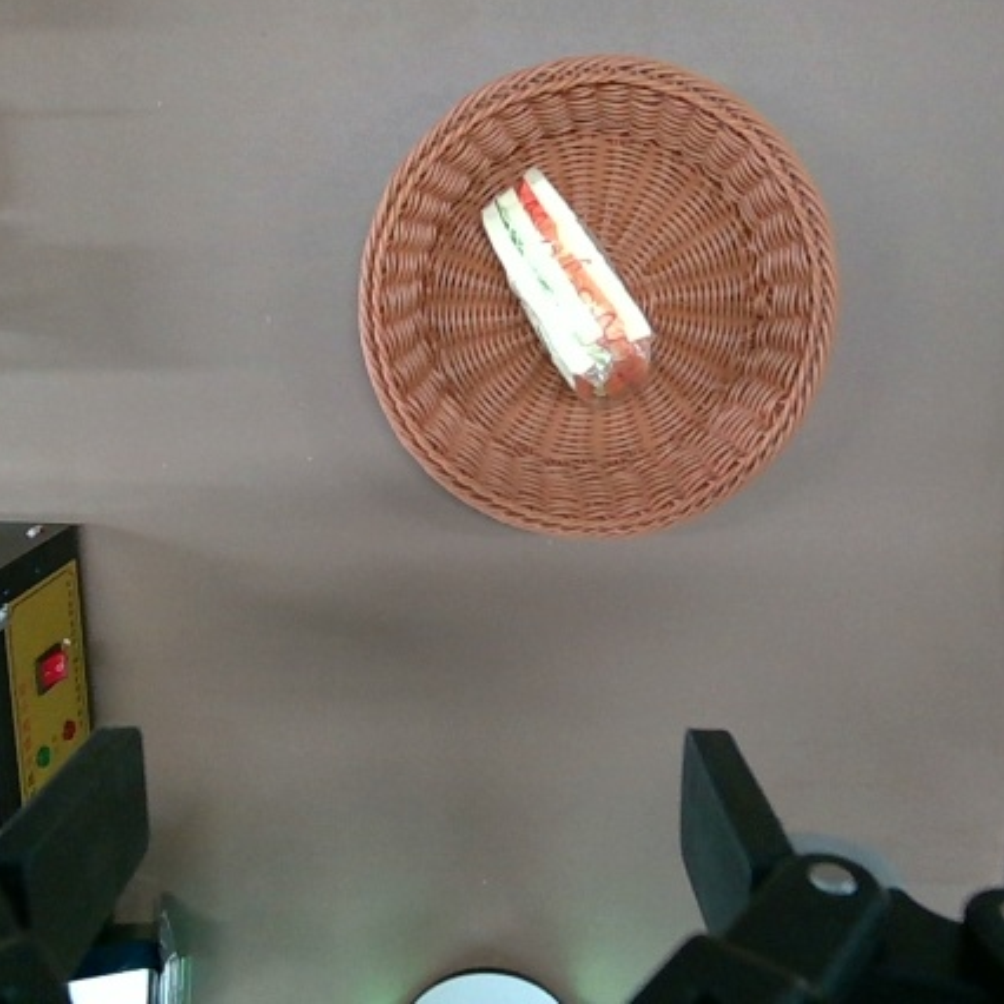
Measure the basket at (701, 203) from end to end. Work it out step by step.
Physical span ≈ 29.1 cm
Edges: (598, 57), (598, 536)
Span in pixels = 536 − 57 = 479 px
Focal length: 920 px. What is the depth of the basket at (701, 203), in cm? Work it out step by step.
Distance from the camera = focal length × physical span ÷ span in pixels = 920 × 29.1 ÷ 479 = 55.9 cm
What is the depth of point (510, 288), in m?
0.594
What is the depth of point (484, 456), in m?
0.611
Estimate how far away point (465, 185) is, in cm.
58.5
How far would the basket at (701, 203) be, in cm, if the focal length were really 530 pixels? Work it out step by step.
Distance from the camera = focal length × physical span ÷ span in pixels = 530 × 29.1 ÷ 479 = 32.2 cm
